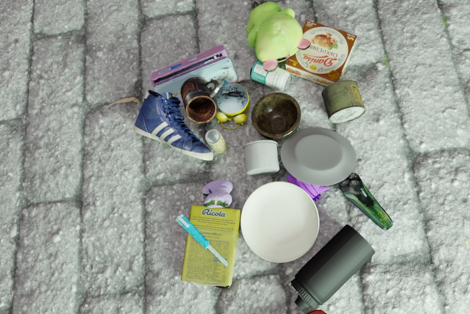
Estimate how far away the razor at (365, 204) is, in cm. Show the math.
Opposite edges: (346, 178), (386, 229)
Physical size across the line of sight ≈ 14.8 cm
Size in pixels = sqrt((386 - 346)^2 + (229 - 178)^2) = 65 px
Focal length ≈ 400 px
Depth = focal length * physical size / size in pixels = 400 * 14.8 / 65 = 91.1 cm
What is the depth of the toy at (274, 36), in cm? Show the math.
Opposite edges: (258, 5), (289, 57)
Physical size across the line of sight ≈ 15.3 cm
Size in pixels = sqrt((289 - 258)^2 + (57 - 5)^2) = 61 px
Depth = focal length * physical size / size in pixels = 400 * 15.3 / 61 = 100.3 cm
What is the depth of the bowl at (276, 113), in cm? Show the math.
Opposite edges: (251, 116), (301, 116)
Physical size across the line of sight ≈ 12.3 cm
Size in pixels = 301 - 251 = 50 px
Depth = focal length * physical size / size in pixels = 400 * 12.3 / 50 = 98.4 cm
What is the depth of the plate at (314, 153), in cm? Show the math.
Opposite edges: (280, 155), (356, 155)
Physical size across the line of sight ≈ 17.9 cm
Size in pixels = 356 - 280 = 76 px
Depth = focal length * physical size / size in pixels = 400 * 17.9 / 76 = 94.2 cm
